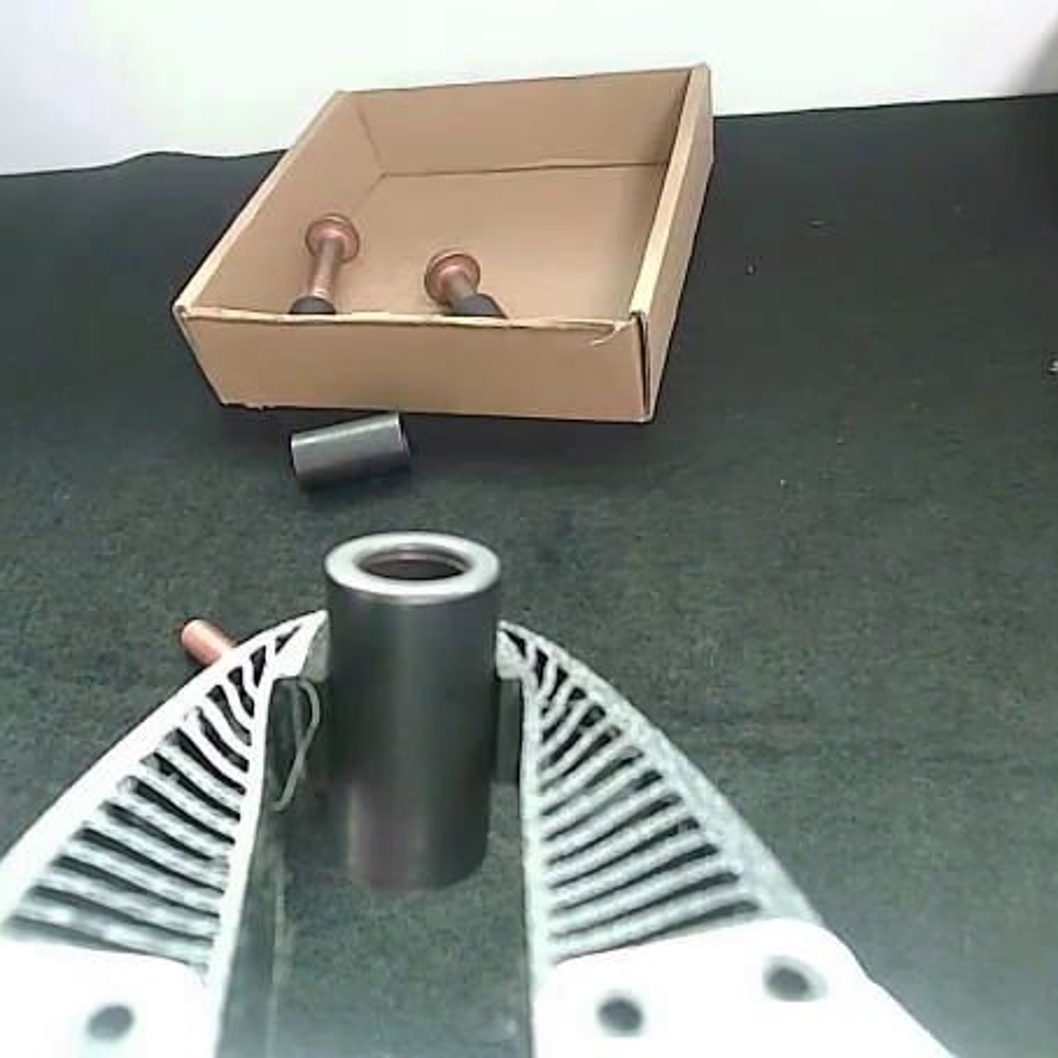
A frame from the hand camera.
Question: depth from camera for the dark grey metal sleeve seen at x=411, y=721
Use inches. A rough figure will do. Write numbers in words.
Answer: Five inches.

